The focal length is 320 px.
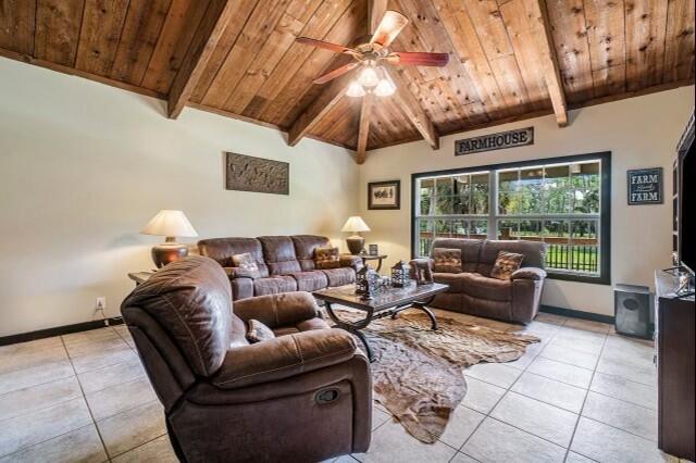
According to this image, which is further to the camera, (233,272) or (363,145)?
(363,145)

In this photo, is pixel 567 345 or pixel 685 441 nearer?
pixel 685 441

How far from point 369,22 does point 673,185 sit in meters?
3.57

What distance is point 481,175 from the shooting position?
5.01 meters

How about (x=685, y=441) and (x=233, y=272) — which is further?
(x=233, y=272)

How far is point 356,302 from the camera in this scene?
8.87 ft

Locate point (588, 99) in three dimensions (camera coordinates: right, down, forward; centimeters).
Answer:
(294, -161, 390)

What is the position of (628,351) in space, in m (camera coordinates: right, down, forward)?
(2.55, 1.10, 2.91)

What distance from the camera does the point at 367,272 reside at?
302 centimetres

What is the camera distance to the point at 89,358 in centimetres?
276

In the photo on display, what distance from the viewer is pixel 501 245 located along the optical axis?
436 cm

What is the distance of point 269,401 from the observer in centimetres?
131

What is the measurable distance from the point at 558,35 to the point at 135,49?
4.30 m

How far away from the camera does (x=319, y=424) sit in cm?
141

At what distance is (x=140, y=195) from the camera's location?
12.5 feet

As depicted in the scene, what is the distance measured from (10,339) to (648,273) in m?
6.62

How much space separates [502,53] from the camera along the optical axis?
3.58m

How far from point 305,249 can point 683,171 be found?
419 cm

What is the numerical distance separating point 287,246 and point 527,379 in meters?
3.46

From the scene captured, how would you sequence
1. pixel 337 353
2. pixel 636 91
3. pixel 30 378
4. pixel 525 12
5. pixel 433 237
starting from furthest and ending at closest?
pixel 433 237 → pixel 636 91 → pixel 525 12 → pixel 30 378 → pixel 337 353

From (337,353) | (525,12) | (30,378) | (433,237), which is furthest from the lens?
(433,237)

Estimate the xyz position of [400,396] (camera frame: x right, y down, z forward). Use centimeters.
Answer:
(35, 111, 214)

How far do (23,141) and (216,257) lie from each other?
83.6 inches
